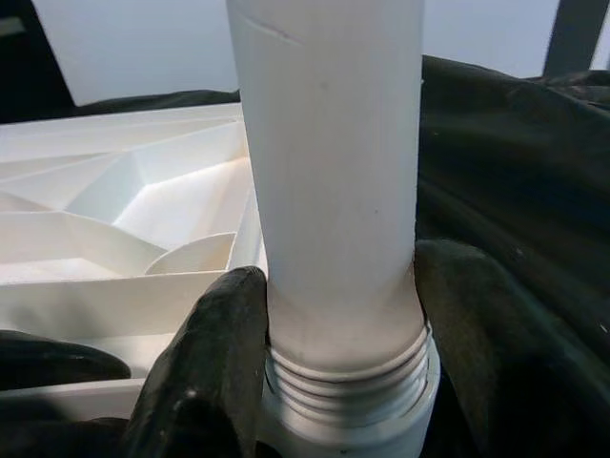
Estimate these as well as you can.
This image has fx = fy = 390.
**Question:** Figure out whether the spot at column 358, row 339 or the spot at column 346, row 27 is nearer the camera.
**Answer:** spot at column 346, row 27

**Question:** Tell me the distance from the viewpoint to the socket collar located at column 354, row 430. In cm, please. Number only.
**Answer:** 8.6

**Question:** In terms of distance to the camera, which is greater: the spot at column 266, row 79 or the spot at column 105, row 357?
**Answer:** spot at column 105, row 357

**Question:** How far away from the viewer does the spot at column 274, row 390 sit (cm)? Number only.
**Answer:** 9.0

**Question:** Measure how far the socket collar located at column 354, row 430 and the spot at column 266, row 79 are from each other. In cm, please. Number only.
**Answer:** 7.6

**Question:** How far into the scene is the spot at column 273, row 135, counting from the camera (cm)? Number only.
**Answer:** 7.3

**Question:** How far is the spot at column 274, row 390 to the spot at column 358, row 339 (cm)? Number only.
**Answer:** 2.4

